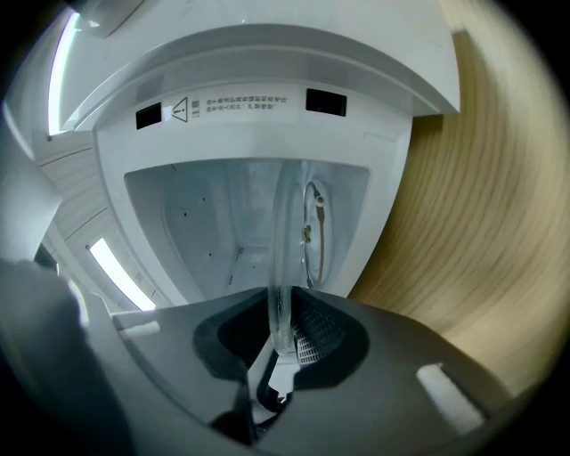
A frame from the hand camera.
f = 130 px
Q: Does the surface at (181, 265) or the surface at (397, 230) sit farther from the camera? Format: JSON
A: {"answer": "surface at (181, 265)"}
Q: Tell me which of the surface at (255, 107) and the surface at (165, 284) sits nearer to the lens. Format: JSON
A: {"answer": "surface at (255, 107)"}
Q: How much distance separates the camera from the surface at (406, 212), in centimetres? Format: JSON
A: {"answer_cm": 8.2}
